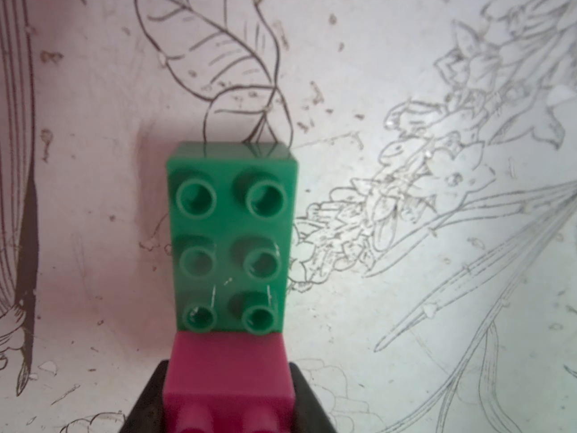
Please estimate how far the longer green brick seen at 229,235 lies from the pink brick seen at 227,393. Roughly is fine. 4 cm
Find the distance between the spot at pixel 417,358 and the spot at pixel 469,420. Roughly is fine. 4 cm
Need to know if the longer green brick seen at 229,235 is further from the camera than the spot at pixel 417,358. no
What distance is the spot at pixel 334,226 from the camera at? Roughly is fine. 10 cm
